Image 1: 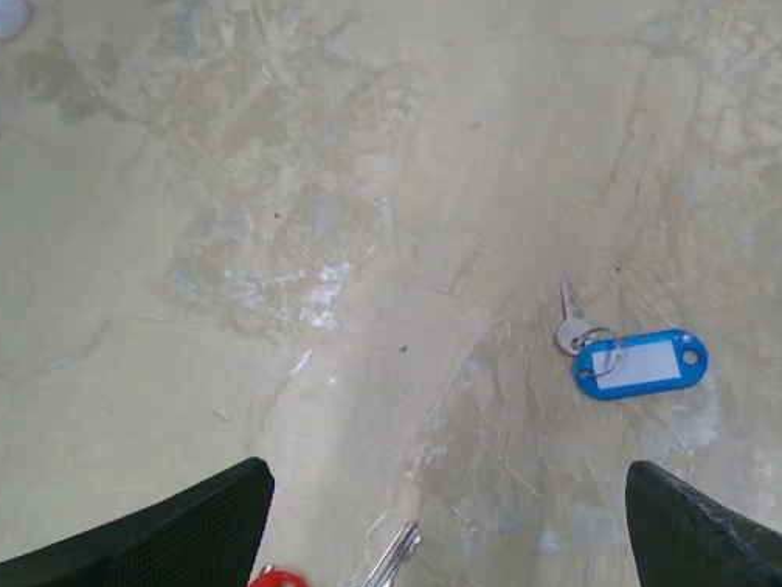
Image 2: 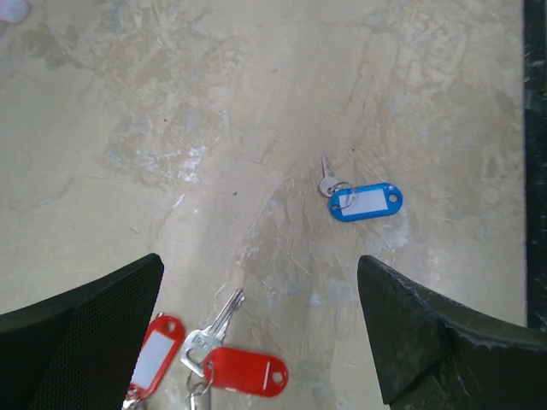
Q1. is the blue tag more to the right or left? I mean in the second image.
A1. Right.

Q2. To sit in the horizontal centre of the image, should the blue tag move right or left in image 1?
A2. Left.

